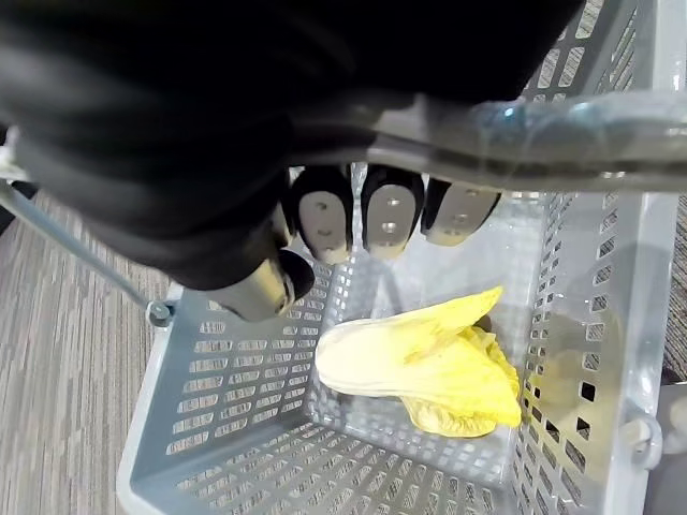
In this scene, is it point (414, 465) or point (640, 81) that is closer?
point (640, 81)

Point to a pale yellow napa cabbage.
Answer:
(428,359)

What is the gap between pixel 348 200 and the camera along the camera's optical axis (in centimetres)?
9.0

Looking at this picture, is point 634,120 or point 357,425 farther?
point 357,425

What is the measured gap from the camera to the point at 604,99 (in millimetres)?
53

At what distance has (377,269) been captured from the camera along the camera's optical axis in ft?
1.23

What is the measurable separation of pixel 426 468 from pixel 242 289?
0.30m

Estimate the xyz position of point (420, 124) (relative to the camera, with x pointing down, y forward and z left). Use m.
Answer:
(-0.027, 0.061, -0.016)

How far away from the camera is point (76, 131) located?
0.04 metres

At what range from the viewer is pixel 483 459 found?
0.29 meters

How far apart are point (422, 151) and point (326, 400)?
0.35 metres

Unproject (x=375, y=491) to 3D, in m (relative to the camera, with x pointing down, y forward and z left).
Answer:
(0.173, 0.252, -0.031)

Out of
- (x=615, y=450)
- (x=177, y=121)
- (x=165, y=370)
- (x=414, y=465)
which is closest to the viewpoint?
(x=177, y=121)

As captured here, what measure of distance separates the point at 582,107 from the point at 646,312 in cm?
10.5

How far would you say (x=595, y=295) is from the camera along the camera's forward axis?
156 millimetres

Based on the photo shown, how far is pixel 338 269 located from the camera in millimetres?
391

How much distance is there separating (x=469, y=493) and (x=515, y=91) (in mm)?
314

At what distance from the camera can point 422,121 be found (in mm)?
61
